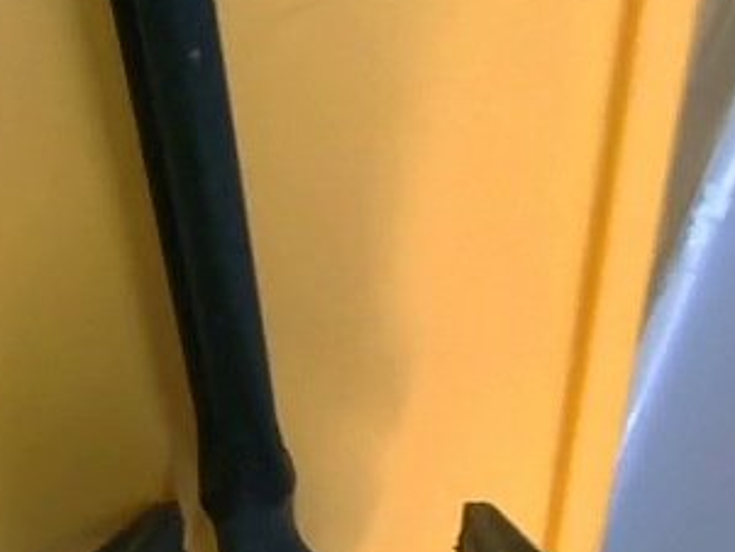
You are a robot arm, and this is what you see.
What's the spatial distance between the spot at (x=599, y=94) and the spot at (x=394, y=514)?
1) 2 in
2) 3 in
2
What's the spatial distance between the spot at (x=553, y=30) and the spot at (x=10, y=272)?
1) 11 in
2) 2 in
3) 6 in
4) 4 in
4
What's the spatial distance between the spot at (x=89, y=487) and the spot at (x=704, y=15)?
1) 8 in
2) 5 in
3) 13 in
3
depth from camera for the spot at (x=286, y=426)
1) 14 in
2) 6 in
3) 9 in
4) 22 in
2
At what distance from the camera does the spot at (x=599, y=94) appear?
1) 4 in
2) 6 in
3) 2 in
2
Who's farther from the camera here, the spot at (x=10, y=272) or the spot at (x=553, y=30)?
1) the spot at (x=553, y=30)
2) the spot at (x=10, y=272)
1
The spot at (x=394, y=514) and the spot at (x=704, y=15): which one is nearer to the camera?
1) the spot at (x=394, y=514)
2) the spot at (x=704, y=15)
1
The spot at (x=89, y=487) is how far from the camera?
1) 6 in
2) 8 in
1
